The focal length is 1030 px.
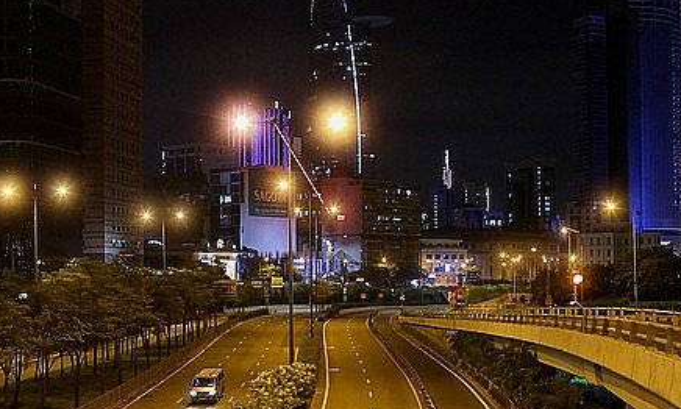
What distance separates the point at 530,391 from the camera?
140 feet

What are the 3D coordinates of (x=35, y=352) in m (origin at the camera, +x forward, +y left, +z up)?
(45.60, 13.25, -6.43)

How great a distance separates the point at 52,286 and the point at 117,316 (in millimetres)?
4543

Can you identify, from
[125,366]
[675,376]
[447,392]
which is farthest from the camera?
[125,366]

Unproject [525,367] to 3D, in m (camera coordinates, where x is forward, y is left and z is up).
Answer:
(50.77, -9.20, -8.12)

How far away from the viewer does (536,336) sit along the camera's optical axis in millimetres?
44368

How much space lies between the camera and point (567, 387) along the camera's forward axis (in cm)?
4069

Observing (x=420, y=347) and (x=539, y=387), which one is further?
(x=420, y=347)

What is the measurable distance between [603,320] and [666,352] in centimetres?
1113

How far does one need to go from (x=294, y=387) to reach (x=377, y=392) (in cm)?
1261

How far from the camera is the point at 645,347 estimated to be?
72.6ft

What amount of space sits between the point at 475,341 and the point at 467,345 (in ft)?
6.93

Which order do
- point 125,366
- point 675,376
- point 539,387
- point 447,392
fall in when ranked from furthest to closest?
point 125,366, point 447,392, point 539,387, point 675,376

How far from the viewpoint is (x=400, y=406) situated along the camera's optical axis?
46.9m

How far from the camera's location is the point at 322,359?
2602 inches

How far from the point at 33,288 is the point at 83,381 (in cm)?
1218

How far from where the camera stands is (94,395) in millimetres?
54424

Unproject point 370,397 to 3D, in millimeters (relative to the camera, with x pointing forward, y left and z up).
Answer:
(50080, -1484, -9395)

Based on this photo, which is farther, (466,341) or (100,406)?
(466,341)

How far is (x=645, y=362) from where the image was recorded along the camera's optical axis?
21.0 metres

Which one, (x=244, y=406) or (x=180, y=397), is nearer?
(x=244, y=406)

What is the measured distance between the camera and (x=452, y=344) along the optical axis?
7376 centimetres

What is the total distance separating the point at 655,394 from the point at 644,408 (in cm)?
312
